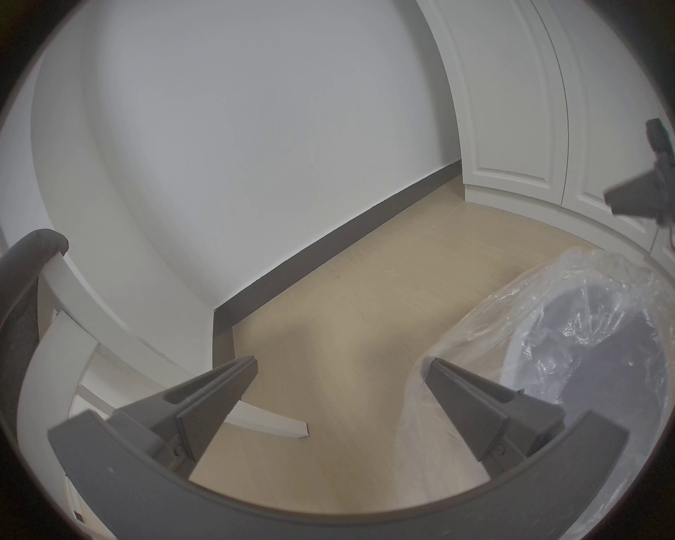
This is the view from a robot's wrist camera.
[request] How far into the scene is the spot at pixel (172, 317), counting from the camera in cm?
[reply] 31.3 cm
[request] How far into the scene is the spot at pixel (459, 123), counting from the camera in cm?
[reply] 47.3 cm
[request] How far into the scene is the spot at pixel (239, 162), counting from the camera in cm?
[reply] 40.6 cm
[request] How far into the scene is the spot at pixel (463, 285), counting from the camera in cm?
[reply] 39.7 cm
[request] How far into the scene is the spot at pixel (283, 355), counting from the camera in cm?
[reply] 42.8 cm
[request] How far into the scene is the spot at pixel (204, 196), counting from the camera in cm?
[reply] 39.4 cm
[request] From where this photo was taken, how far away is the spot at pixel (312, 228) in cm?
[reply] 59.9 cm
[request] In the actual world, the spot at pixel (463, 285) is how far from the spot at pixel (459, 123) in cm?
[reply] 60.0 cm
